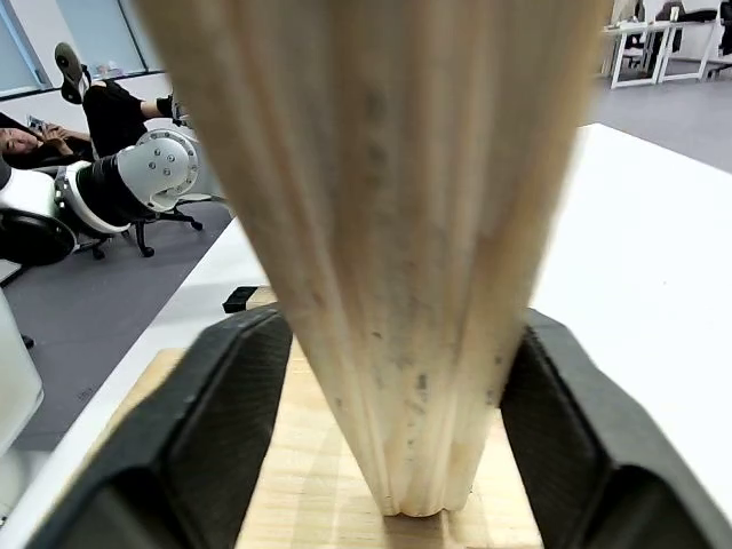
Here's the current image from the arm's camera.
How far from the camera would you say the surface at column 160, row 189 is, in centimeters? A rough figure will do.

30

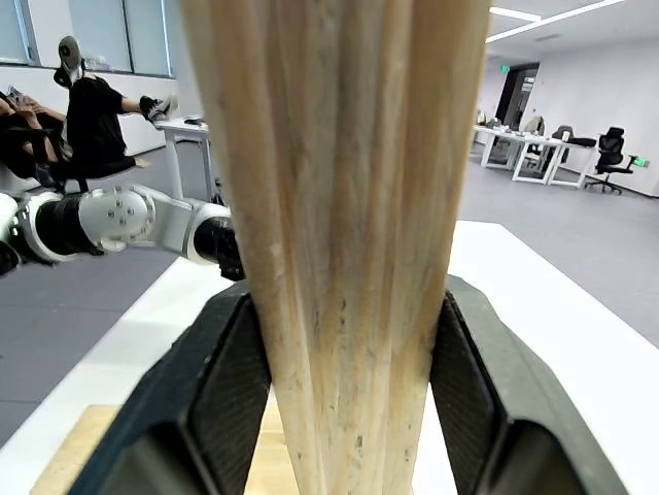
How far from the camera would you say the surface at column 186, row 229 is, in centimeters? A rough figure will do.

31

